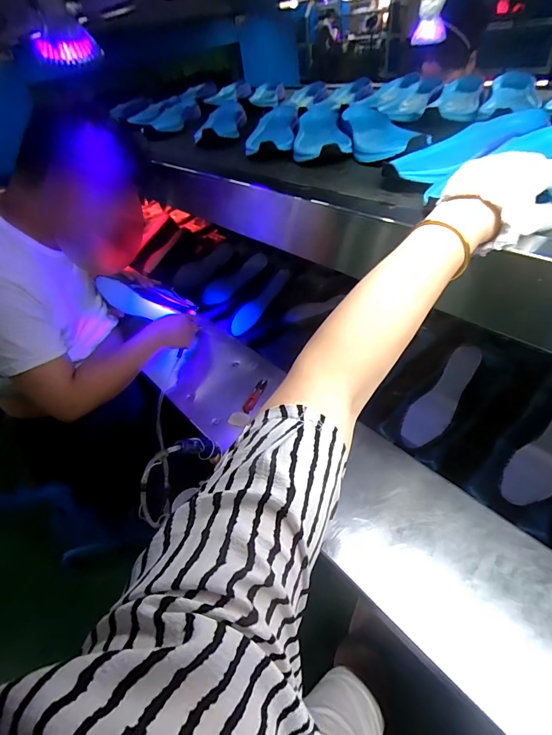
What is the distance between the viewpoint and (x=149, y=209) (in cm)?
187.6

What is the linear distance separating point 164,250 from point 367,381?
4.280ft

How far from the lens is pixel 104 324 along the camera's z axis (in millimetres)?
929

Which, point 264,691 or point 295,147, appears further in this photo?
point 295,147

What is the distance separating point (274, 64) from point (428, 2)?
0.73 m

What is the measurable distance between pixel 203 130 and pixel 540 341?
0.89m

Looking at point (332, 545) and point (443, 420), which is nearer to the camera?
point (332, 545)

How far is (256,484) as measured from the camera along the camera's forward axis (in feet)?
0.63

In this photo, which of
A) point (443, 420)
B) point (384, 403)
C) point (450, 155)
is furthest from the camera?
point (384, 403)

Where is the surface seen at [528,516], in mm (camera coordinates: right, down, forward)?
(426, 251, 615)

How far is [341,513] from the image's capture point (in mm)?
601

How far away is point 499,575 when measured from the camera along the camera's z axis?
0.52 meters

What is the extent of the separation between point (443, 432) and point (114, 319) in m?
0.85

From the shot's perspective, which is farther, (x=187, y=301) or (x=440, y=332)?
(x=187, y=301)

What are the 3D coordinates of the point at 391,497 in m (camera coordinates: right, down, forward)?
(0.199, 0.223, 0.626)

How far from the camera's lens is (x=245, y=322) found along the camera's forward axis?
1.09 metres

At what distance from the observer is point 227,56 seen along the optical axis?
149.8cm

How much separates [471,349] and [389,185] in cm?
40.7

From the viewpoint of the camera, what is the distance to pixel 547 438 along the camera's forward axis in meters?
0.65

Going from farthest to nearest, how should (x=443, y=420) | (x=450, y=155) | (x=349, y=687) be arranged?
(x=443, y=420)
(x=349, y=687)
(x=450, y=155)

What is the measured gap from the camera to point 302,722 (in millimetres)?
148

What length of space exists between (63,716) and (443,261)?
34.1 centimetres

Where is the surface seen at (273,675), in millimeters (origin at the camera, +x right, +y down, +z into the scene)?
(-1, 121, 143)
